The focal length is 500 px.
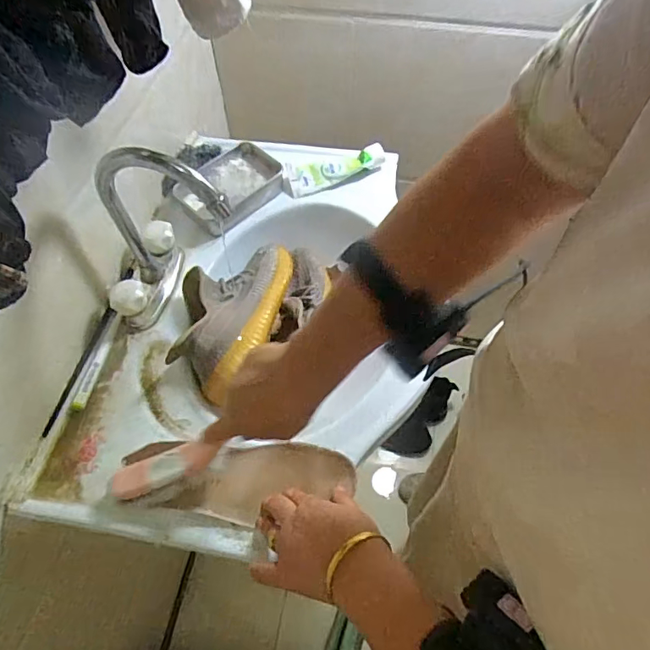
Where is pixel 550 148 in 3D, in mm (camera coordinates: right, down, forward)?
(115, -90, 253)

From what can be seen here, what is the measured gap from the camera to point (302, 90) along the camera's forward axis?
87.1cm

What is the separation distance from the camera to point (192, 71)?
2.576 feet

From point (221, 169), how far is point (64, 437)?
0.429m

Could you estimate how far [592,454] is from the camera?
191mm

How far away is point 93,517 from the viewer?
501 mm

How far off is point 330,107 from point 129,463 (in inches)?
27.12

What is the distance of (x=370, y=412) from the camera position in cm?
54.0

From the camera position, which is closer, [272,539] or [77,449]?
[272,539]

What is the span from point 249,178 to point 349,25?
0.280m

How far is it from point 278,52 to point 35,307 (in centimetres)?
56.9

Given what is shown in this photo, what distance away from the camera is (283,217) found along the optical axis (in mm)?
728

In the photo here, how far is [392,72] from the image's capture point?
819 millimetres

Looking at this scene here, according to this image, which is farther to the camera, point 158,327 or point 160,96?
point 160,96

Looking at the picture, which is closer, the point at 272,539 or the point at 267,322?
the point at 272,539

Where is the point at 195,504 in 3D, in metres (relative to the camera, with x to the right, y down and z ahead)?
(-0.130, 0.180, 0.499)

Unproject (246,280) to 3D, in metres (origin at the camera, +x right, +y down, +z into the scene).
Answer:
(-0.103, -0.058, 0.651)

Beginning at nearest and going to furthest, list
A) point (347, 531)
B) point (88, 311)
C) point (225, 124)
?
point (347, 531), point (88, 311), point (225, 124)

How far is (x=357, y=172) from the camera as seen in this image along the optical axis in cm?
73.6

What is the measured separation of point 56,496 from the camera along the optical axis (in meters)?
0.521

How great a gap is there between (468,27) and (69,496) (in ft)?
2.668

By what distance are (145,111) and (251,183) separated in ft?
0.632

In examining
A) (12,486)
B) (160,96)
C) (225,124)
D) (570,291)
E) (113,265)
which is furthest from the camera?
(225,124)
